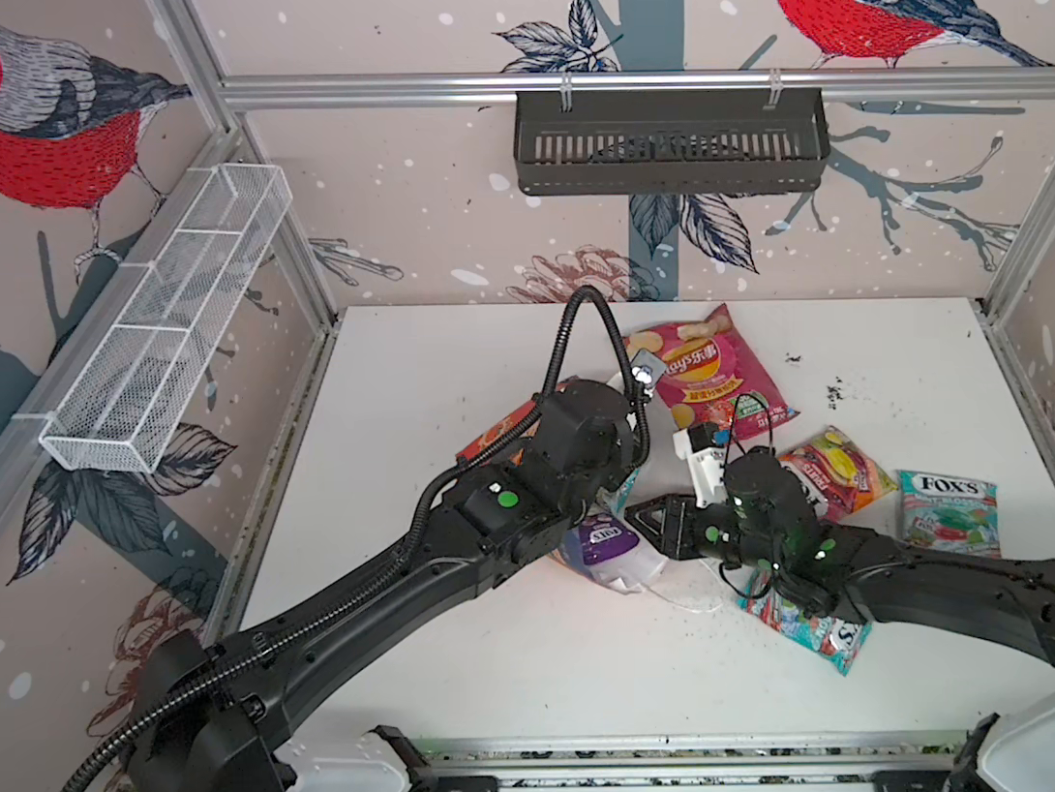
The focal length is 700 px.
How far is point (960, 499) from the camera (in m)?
0.959
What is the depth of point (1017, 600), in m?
0.494
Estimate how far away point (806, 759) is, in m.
0.806
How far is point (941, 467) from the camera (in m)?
1.031
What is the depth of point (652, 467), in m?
0.928
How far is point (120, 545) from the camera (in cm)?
79.1
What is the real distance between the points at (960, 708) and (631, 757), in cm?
38.7
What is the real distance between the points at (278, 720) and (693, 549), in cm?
43.1
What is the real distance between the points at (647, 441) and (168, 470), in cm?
62.0
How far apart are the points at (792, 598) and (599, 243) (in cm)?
70.9
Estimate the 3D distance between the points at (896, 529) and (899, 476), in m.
0.079
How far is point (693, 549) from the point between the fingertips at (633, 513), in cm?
10.3
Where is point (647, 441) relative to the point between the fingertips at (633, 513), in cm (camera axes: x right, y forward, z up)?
1.2, -13.5, 9.9
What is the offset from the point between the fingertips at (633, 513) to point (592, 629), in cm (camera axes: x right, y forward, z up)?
-5.0, 5.6, -15.7
